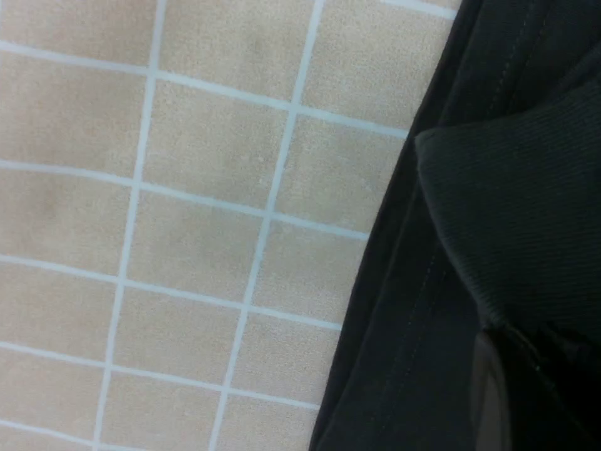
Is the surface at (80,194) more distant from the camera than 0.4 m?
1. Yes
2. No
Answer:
2. No
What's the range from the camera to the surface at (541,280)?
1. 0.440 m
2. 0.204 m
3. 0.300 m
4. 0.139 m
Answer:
4. 0.139 m
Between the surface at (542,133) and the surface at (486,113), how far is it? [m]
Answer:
0.028 m
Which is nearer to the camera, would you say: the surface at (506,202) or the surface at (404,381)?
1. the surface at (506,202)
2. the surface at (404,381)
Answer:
1. the surface at (506,202)
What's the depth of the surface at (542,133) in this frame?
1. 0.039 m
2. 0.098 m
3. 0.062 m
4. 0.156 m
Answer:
4. 0.156 m
